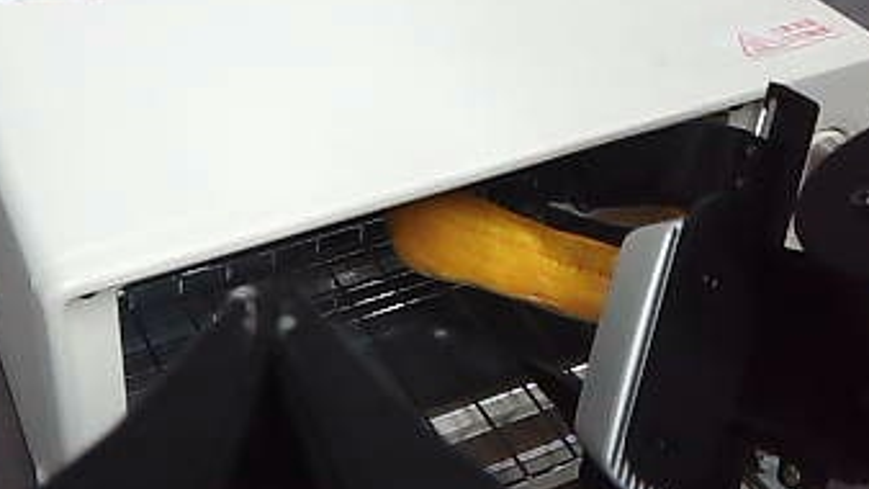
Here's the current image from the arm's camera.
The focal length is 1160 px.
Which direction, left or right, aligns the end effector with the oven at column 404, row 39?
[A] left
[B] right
B
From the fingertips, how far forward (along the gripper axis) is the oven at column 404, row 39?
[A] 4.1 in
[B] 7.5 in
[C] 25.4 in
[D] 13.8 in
D
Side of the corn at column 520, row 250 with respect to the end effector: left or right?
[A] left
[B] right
B
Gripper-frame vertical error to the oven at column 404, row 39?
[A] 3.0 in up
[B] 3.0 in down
B
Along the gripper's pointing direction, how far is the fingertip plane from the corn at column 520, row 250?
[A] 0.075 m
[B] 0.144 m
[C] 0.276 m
C
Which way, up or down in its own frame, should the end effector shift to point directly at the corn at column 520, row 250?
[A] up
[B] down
B
